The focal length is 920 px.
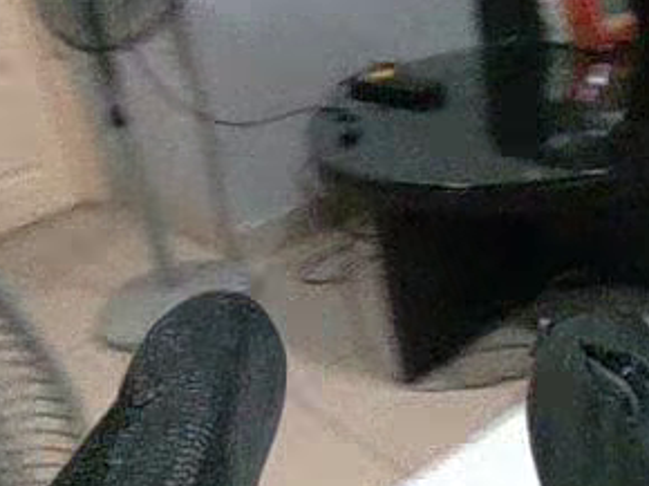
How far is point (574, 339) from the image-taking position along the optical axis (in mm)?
82

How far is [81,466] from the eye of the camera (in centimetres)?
6.6

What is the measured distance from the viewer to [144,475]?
0.063m

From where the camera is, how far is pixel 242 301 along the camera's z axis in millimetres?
94

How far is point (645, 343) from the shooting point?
0.260 ft

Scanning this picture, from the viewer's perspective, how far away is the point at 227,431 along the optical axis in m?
0.068
